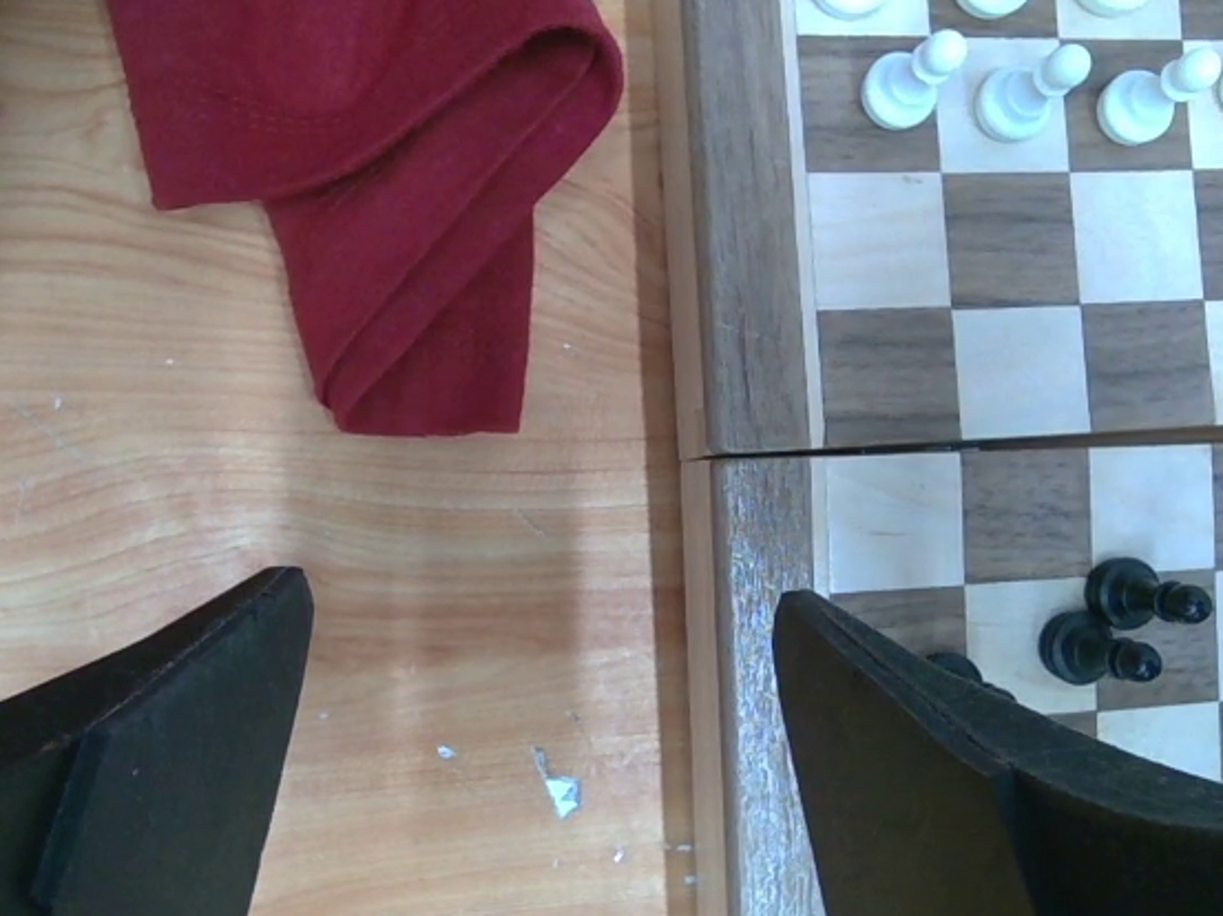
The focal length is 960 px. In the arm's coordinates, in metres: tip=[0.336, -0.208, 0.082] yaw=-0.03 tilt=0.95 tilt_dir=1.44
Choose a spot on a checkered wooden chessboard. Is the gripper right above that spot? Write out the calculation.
Checkered wooden chessboard: pixel (1075, 286)
Where the gripper would land: (499, 586)
Offset right in the image ≈ 0.122 m
Offset up in the image ≈ 0.069 m
Image right, in the arm's axes = (cos(yaw), sin(yaw)) = (cos(-0.03), sin(-0.03)) = (1.000, -0.030)
Image up, in the arm's axes = (-sin(yaw), cos(yaw)) = (0.030, 1.000)
Move = offset right × image right + offset up × image up = 0.122 × (1.000, -0.030) + 0.069 × (0.030, 1.000) = (0.124, 0.065) m
Target = tip + move = (0.336, -0.208) + (0.124, 0.065) = (0.460, -0.143) m
Length of the move = √(0.124² + 0.065²) = 0.140 m
Lined up (within 0.02 m)? 0.140 ≥ 0.02, so no
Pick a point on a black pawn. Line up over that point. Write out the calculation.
Black pawn: pixel (1129, 596)
Where the gripper would land: (499, 586)
Offset right in the image ≈ 0.131 m
Offset up in the image ≈ 0.001 m
Image right, in the arm's axes = (cos(yaw), sin(yaw)) = (cos(-0.03), sin(-0.03)) = (1.000, -0.030)
Image up, in the arm's axes = (-sin(yaw), cos(yaw)) = (0.030, 1.000)
Move = offset right × image right + offset up × image up = 0.131 × (1.000, -0.030) + 0.001 × (0.030, 1.000) = (0.131, -0.003) m
Target = tip + move = (0.336, -0.208) + (0.131, -0.003) = (0.467, -0.211) m
Length of the move = √(0.131² + (-0.003)²) = 0.131 m
Lined up already (within 0.02 m)? 0.131 ≥ 0.02, so no
